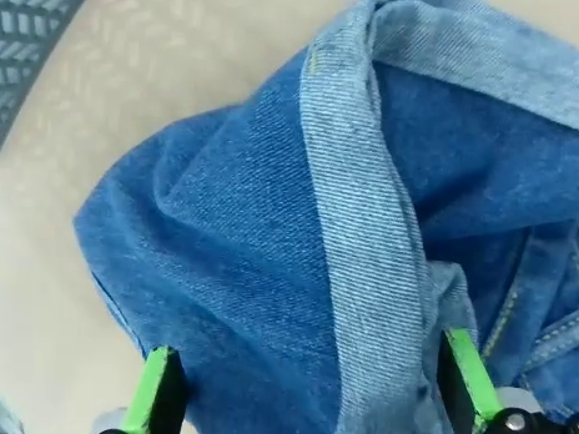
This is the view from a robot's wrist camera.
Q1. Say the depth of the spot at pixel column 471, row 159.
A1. I'd say 125 millimeters.

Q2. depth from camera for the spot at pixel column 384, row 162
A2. The camera is 105 millimeters from the spot at pixel column 384, row 162.

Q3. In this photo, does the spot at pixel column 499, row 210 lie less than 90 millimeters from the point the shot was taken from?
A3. No.

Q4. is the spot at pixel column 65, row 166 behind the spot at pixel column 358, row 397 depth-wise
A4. Yes.

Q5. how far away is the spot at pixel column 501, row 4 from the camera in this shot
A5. 159 millimeters.

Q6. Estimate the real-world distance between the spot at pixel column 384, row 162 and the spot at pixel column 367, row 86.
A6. Around 19 millimeters, point to point.

